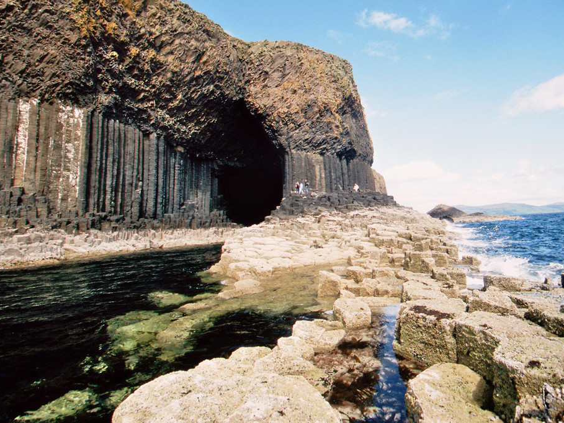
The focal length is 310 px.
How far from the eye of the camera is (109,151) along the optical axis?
20.7 metres

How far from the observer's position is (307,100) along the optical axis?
3000 cm

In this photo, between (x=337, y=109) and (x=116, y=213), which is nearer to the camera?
(x=116, y=213)

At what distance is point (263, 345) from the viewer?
4.80 m

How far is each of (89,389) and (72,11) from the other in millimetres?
22278

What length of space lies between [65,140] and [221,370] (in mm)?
20475

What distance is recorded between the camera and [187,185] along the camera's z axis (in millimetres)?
27562

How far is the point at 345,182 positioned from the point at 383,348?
30453 millimetres

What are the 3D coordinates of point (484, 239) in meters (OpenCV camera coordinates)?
(15.44, 2.15, 24.05)

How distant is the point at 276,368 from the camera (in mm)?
3405

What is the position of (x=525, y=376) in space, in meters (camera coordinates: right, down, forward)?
(1.85, 1.26, 2.40)

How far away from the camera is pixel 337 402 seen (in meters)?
3.25

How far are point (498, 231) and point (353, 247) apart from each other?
29.0 meters

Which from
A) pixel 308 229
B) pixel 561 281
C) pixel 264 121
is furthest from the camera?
pixel 264 121

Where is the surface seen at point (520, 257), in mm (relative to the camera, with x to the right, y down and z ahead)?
(10930, 2084, 14463)

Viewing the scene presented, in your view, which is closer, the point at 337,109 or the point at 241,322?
the point at 241,322

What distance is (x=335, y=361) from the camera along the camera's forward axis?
157 inches

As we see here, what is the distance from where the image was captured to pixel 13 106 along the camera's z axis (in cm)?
1687

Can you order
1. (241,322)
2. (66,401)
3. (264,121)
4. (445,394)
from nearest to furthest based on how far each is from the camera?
(445,394) < (66,401) < (241,322) < (264,121)

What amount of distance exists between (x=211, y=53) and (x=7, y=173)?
16320mm

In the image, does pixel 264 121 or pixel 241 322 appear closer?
pixel 241 322

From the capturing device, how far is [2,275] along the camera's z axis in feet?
37.0

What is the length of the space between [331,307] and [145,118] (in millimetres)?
22254
